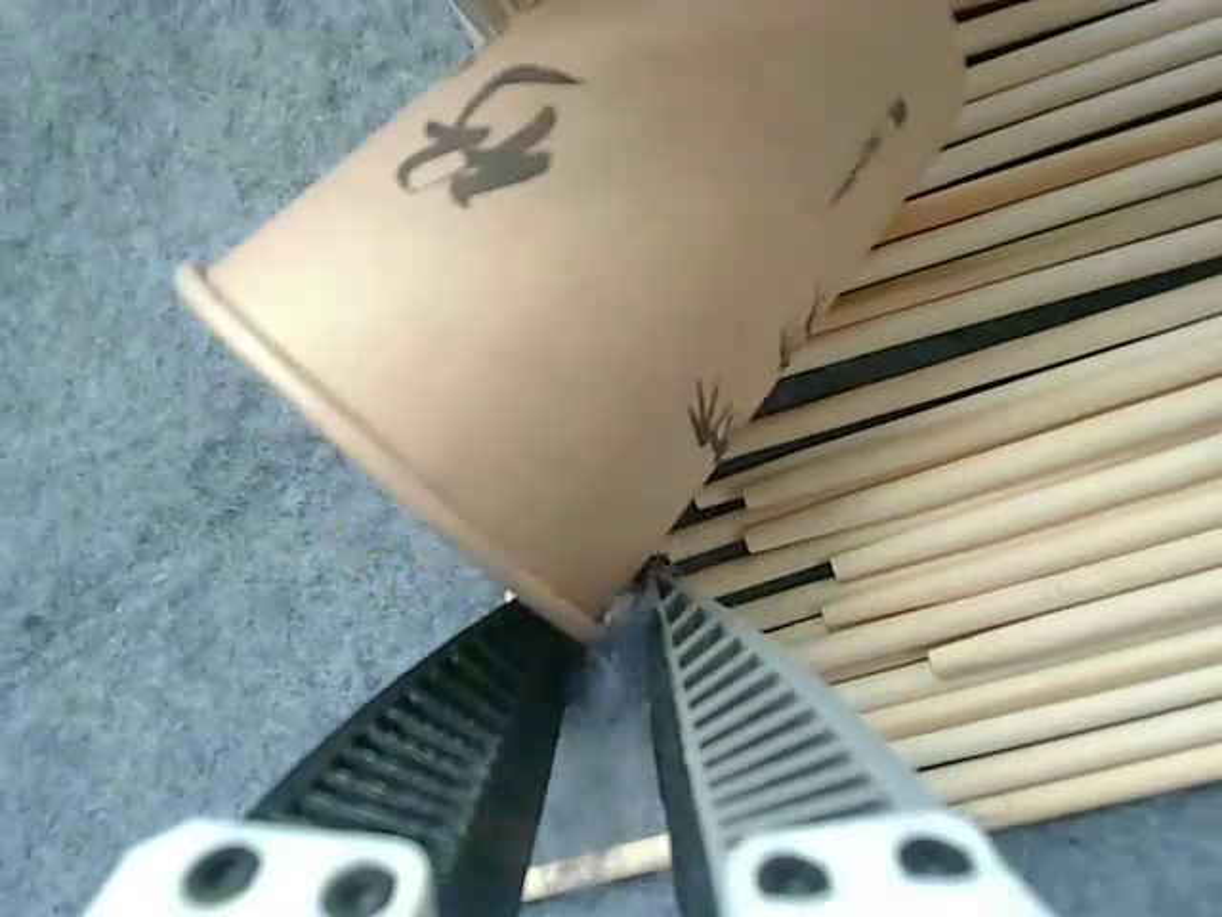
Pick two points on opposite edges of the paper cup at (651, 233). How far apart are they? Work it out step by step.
Physical size ~ 5.3 cm
Endpoints: (455, 76), (795, 348)
Size in pixels = sqrt((795 - 455)**2 + (348 - 76)**2) = 435 px
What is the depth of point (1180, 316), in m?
0.139
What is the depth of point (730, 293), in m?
0.104
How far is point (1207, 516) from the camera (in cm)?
13.4
